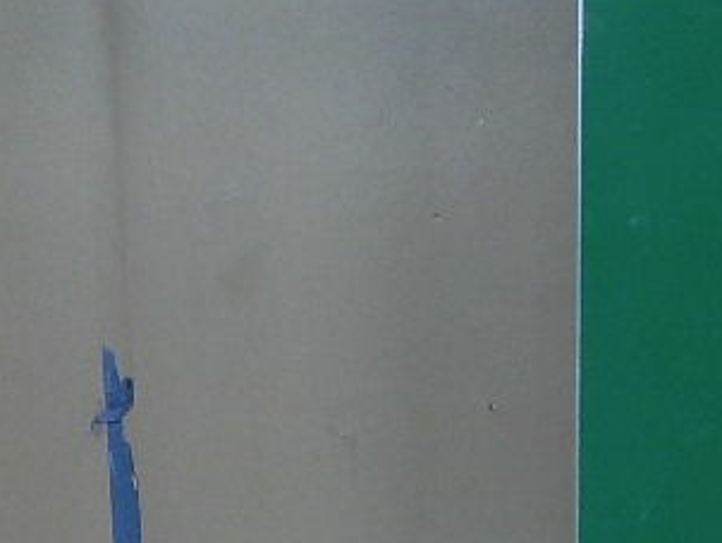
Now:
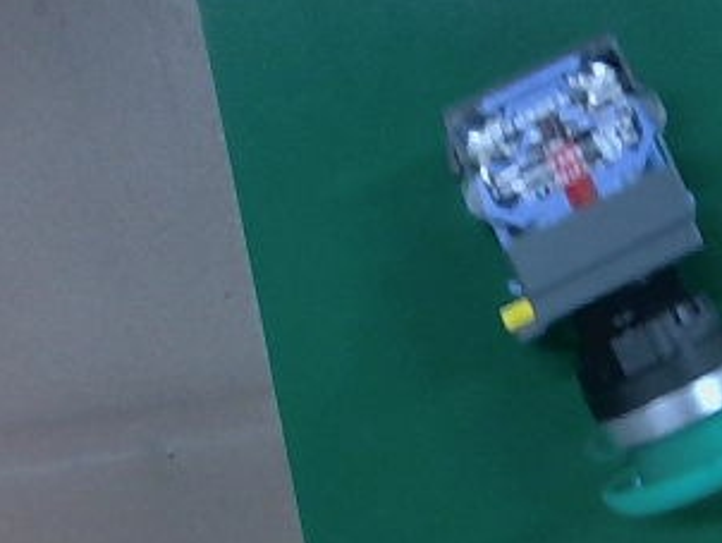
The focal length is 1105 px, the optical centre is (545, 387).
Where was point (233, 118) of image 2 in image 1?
out of view
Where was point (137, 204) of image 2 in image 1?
out of view
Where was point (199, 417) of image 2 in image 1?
out of view
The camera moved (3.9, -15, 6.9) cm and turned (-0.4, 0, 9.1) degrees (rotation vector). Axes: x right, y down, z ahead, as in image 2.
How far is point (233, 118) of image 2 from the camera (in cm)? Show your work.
Match in image 1: out of view, so can't triangulate
Estimated depth ≈ 20.7 cm
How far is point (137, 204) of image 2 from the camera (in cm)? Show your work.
Match in image 1: out of view, so can't triangulate
Estimated depth ≈ 28.2 cm
